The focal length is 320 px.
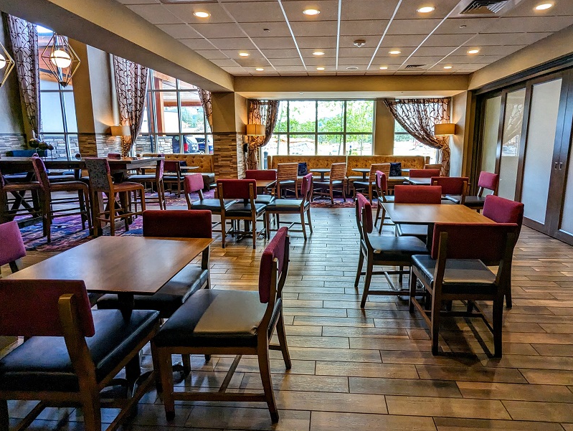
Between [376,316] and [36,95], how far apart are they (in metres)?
10.6

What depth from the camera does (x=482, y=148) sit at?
6714 mm

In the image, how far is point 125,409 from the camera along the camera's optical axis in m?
1.53

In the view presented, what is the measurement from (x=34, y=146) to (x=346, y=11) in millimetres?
5657

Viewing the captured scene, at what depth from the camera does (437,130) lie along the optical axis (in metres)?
7.28

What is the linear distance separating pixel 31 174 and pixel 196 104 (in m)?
5.68

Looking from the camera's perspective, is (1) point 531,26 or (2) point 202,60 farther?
(2) point 202,60

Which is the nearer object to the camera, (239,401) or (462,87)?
(239,401)

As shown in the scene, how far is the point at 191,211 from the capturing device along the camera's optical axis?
88.9 inches

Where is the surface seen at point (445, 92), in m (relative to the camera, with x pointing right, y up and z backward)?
(3.72, 2.88, -7.17)

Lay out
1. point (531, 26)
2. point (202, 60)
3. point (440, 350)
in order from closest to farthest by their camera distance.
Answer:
point (440, 350) → point (531, 26) → point (202, 60)

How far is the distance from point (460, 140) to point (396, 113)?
215cm

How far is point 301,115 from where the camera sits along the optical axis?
9534mm

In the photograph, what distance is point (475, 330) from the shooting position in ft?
7.60

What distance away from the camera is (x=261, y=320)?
158cm

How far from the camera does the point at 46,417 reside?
1741 mm

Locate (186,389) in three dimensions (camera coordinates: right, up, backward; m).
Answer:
(-0.54, -0.95, -1.89)

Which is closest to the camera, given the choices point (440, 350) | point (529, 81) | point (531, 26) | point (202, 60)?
point (440, 350)

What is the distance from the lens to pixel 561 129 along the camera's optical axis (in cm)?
415

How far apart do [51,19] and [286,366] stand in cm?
373

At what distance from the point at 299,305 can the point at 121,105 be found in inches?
375

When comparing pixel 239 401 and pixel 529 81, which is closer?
pixel 239 401

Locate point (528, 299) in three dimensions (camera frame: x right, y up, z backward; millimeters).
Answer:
(2111, -726, -2723)
